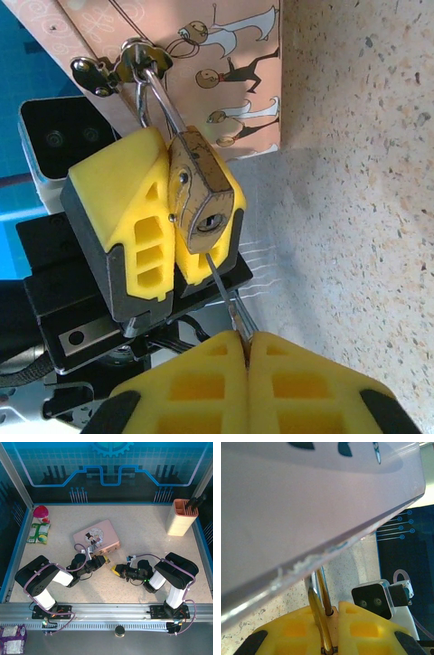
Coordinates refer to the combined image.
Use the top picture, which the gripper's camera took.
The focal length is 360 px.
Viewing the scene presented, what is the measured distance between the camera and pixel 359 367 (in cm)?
17.8

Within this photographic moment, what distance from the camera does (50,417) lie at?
252 mm

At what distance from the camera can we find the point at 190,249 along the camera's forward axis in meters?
0.119

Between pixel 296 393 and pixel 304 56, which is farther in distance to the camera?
pixel 304 56

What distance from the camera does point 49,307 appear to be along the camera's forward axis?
15.1cm

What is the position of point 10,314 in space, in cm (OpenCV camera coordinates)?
(-11.6, 5.5, 20.6)

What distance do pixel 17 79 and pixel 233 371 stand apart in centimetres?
75.2

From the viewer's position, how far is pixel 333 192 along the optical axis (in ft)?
0.564

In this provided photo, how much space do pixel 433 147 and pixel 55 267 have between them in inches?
6.04

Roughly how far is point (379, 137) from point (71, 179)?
109 millimetres

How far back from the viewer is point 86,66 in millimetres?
123

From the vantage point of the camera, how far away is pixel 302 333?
0.275 m

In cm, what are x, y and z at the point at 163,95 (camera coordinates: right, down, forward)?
(-1.8, -4.2, 12.4)

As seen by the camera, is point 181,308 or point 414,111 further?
point 181,308

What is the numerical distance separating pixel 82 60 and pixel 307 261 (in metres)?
0.173

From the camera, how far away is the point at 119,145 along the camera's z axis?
0.387 feet

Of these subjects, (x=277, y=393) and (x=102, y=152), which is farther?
(x=102, y=152)

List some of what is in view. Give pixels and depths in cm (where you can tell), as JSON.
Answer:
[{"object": "padlock", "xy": [202, 203], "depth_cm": 10.5}, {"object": "key", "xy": [224, 288]}]
